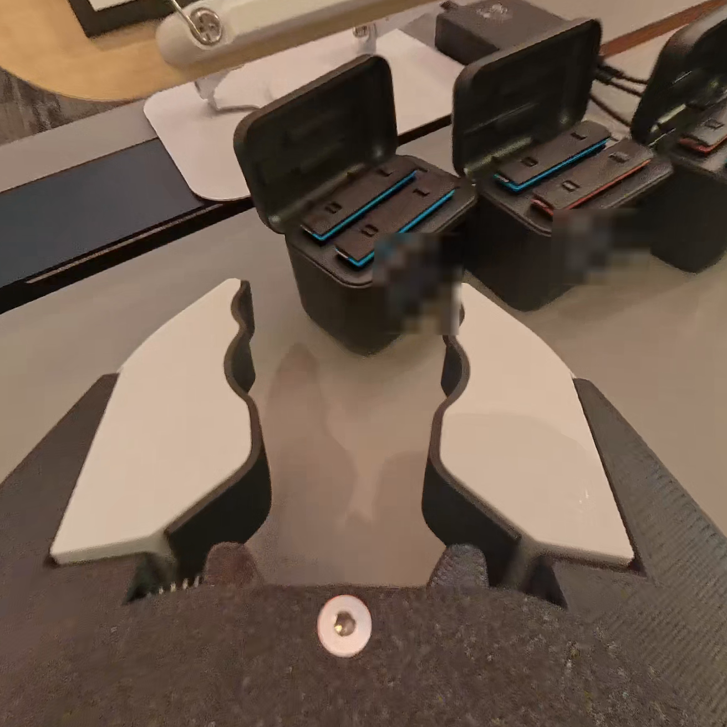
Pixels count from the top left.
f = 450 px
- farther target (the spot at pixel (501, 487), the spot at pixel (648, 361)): spot at pixel (648, 361)
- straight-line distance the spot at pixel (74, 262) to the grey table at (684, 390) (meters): 0.305
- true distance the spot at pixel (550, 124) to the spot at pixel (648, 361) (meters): 0.117
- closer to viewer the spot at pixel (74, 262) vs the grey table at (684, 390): grey table at (684, 390)
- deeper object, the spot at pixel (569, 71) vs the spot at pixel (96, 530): spot at pixel (569, 71)
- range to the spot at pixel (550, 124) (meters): 0.203
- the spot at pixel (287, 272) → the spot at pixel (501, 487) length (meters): 0.179
